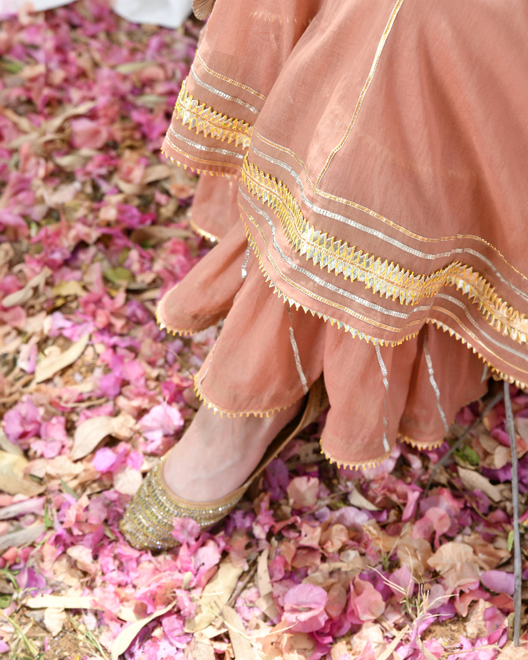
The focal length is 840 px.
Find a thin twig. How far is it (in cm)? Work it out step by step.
Position in the image: (516, 517)
Edge pixels: (506, 382), (518, 645)
Apparent size = sqrt((518 - 506)^2 + (645 - 382)^2) = 263 px
Actual size ≈ 21.9 cm
Distance from the camera = focal length * actual size / apparent size = 840 * 21.9 / 263 = 69.9 cm
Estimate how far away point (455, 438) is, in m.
0.834
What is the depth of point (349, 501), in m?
0.797
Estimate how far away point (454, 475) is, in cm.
81.0
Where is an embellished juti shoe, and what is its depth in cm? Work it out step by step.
Position in the image: (169, 505)
Edge pixels: (127, 538), (327, 404)
Apparent size = sqrt((327 - 127)^2 + (538 - 404)^2) = 241 px
Actual size ≈ 21.5 cm
Distance from the camera = focal length * actual size / apparent size = 840 * 21.5 / 241 = 74.9 cm
